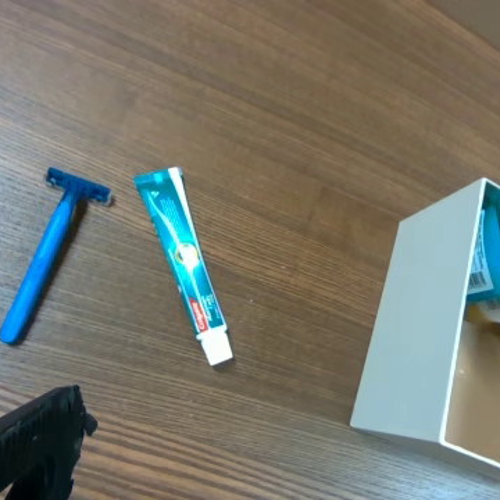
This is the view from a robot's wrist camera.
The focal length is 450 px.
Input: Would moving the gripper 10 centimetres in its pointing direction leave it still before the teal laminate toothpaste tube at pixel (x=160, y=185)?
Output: Yes.
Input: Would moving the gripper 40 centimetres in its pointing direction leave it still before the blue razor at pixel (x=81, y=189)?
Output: No.
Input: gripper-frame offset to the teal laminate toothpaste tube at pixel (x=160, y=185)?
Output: 4 inches left; 1 inch down; 9 inches forward.
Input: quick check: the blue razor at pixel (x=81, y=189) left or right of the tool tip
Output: Left.
